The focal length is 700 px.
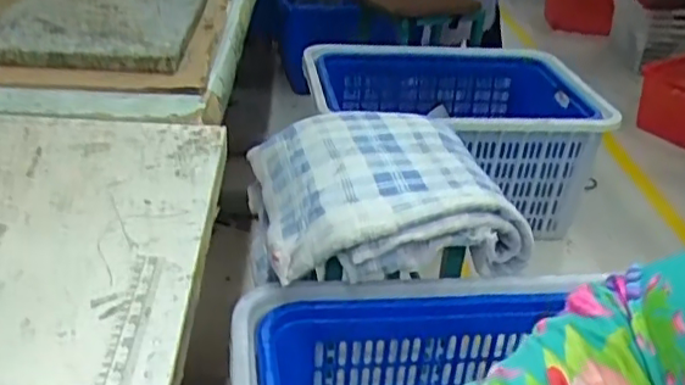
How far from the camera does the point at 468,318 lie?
116.4cm

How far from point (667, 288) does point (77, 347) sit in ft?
1.318

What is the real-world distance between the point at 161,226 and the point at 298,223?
49.8 cm

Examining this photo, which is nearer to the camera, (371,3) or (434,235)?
(434,235)

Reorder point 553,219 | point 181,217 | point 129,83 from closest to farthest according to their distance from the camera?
1. point 181,217
2. point 129,83
3. point 553,219

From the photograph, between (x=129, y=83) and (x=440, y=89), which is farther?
(x=440, y=89)

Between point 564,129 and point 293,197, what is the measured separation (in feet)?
3.187

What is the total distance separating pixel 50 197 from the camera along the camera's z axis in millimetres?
680

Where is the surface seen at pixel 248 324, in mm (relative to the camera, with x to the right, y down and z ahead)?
(-149, 209, 1105)

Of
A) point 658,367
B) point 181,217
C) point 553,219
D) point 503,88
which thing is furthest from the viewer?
point 503,88

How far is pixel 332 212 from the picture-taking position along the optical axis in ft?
3.642

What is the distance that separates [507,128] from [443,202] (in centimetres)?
75.1

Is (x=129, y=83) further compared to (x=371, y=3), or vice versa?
(x=371, y=3)

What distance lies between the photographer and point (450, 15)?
7.882 feet

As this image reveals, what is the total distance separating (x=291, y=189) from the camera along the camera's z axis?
1236mm

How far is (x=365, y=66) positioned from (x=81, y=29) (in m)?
1.303

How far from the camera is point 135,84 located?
0.927 metres

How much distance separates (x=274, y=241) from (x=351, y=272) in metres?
0.137

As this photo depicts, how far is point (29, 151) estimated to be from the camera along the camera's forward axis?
2.480ft

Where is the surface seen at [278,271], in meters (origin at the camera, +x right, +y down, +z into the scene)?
(-0.099, 0.122, 1.087)

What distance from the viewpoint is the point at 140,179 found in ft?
2.341

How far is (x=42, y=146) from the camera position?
75.9 cm

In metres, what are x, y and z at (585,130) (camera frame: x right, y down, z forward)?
(0.655, -0.166, 1.888)
